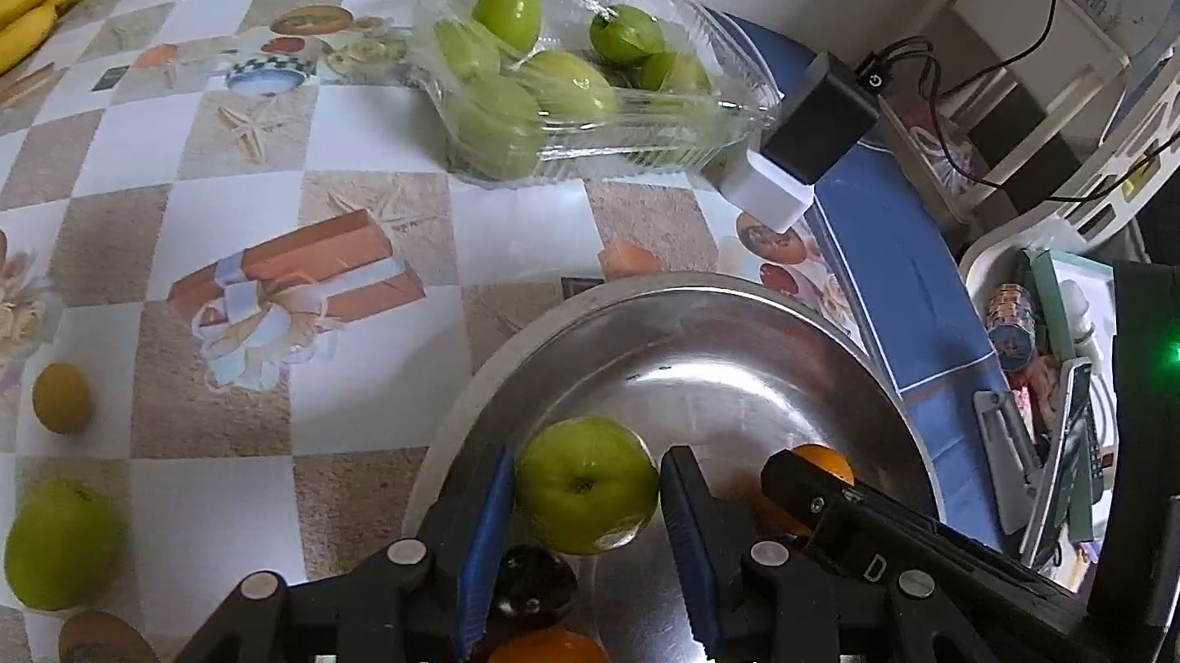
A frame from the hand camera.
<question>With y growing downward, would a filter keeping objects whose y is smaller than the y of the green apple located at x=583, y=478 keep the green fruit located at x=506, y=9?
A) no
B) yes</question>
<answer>B</answer>
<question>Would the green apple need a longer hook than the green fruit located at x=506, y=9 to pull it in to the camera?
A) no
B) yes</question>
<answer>A</answer>
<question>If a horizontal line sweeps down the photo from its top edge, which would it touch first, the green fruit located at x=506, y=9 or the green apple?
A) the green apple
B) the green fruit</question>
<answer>B</answer>
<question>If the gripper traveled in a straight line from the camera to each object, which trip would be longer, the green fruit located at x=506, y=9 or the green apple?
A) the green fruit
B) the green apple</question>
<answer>A</answer>
